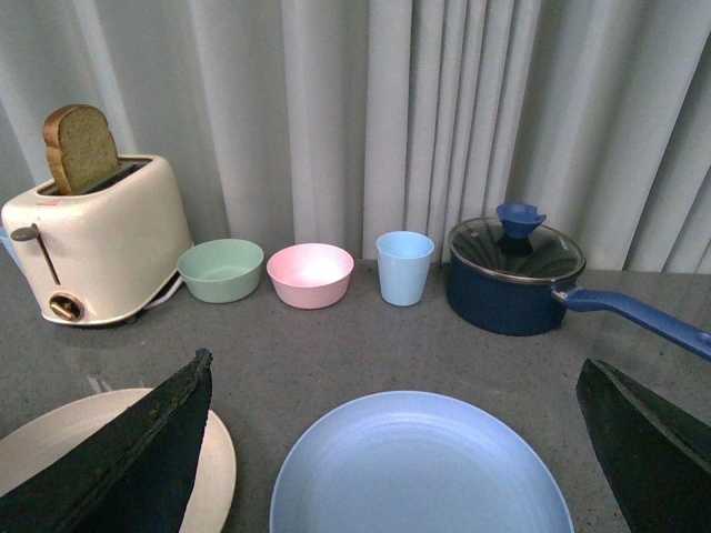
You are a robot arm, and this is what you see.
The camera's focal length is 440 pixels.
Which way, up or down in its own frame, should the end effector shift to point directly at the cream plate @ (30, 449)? Shift down.
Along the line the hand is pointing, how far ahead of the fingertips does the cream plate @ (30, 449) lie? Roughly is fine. About 7 in, forward only.
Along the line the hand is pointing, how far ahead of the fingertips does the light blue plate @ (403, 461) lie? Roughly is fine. About 7 in, forward only.
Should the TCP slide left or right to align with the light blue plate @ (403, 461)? Right, judging by the image.
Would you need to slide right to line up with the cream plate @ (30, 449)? no
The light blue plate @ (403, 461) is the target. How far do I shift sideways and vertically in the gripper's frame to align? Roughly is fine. Move 1 in right and 10 in down.
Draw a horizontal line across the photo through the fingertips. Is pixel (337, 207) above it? Yes.
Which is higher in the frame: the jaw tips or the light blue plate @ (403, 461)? The jaw tips are higher in the frame.
